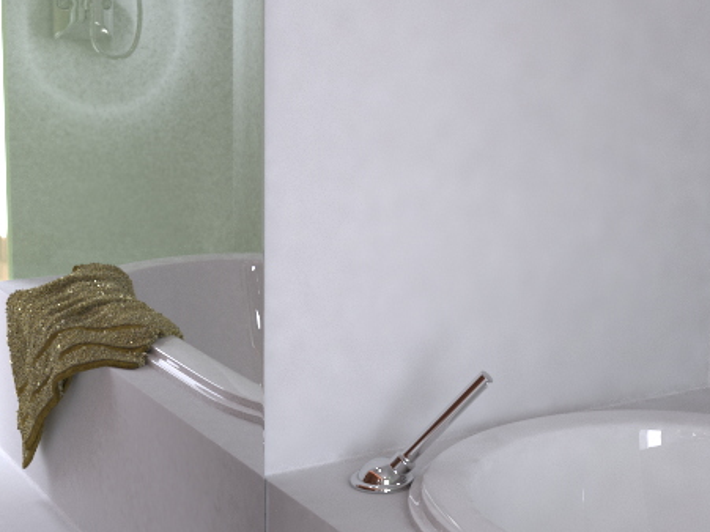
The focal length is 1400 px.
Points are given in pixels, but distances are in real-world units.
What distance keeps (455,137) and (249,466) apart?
2.24 feet

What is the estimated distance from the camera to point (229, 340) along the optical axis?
7.75 feet

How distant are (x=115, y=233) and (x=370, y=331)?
0.52 metres

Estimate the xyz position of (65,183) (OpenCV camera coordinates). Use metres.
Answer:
(-0.43, -0.13, 2.18)

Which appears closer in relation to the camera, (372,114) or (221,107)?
(221,107)

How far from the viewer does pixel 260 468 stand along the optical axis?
2438mm

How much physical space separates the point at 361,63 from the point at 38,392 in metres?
0.75

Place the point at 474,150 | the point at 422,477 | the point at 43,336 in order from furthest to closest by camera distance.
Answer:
the point at 474,150, the point at 422,477, the point at 43,336

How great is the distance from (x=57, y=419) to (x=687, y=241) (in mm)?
1325

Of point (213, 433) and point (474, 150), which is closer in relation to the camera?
point (213, 433)

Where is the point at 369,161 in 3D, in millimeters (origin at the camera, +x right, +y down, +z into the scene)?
(25, -183, 2450)

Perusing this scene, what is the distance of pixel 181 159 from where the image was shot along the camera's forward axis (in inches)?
89.1

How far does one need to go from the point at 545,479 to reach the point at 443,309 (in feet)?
1.20

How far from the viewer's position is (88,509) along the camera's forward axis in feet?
7.55

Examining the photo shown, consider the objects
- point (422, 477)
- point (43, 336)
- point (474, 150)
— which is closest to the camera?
point (43, 336)

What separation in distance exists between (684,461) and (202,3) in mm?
1229

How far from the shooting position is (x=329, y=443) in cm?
252

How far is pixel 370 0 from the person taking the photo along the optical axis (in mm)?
2393

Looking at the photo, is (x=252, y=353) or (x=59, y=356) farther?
(x=252, y=353)

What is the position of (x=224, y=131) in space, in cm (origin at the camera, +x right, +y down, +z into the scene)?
(-21, -22, 229)

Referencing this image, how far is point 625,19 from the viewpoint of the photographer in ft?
8.75

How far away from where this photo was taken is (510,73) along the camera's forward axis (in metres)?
2.56

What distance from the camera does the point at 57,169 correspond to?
2.17m
